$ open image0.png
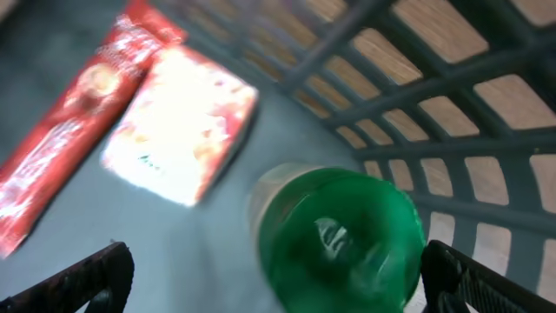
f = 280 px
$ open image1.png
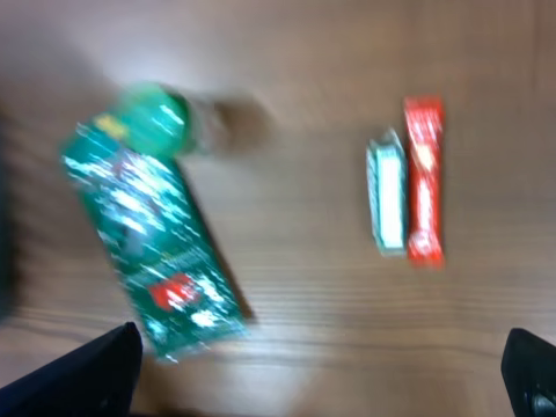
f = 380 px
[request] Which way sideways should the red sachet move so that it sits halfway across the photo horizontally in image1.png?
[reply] left
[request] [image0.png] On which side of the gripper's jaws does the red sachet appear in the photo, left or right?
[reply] left
